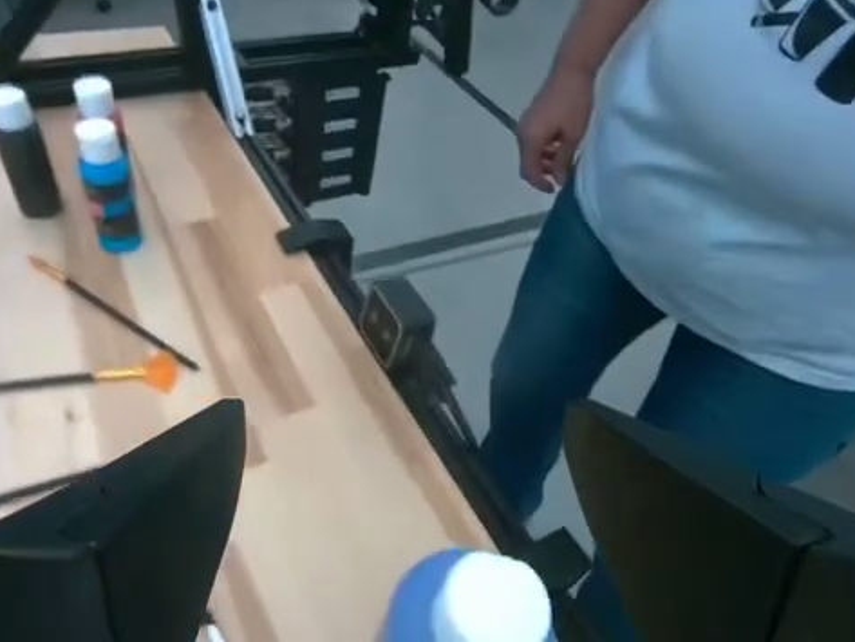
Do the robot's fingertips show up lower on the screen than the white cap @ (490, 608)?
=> no
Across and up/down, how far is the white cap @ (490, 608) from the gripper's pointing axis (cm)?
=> right by 2.5 cm / down by 7.2 cm
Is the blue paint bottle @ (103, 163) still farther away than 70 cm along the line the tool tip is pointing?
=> no
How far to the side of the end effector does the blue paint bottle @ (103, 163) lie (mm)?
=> left by 195 mm
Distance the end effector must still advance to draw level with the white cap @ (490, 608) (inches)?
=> ~1.0 in
